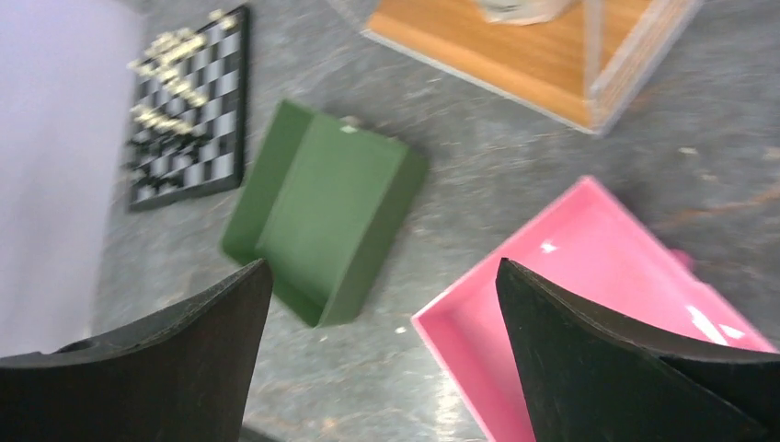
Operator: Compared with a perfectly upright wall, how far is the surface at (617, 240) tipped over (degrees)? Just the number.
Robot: 87
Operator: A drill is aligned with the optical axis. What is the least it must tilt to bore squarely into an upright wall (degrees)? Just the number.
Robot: 59
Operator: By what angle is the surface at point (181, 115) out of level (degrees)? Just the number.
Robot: 2
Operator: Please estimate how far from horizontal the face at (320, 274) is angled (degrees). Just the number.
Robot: 1
